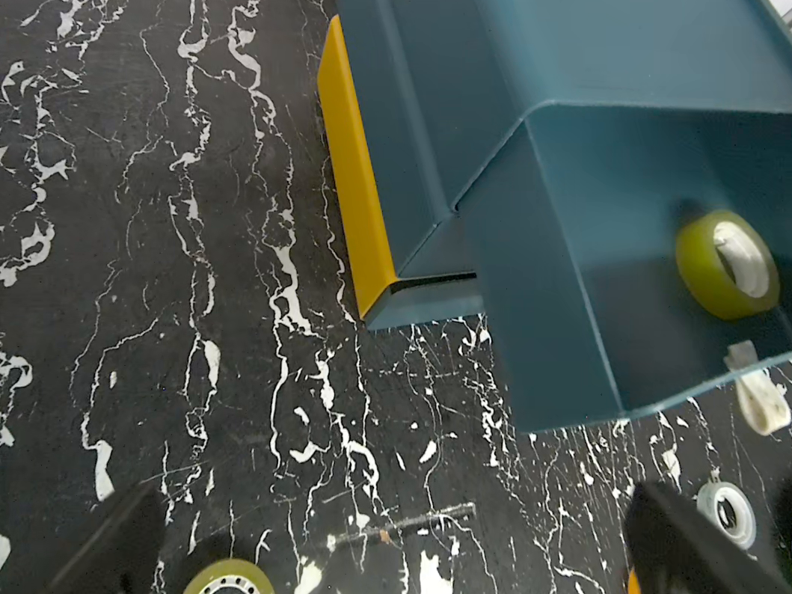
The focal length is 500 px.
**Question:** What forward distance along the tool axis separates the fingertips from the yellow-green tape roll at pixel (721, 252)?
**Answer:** 17.0 centimetres

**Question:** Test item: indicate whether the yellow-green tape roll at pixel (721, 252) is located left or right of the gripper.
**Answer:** Right

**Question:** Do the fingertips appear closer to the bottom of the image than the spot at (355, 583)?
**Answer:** No

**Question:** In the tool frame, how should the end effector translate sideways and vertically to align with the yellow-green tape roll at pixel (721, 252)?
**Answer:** Right: 17.2 centimetres and down: 4.5 centimetres

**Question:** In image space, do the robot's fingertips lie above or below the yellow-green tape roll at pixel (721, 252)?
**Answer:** Below

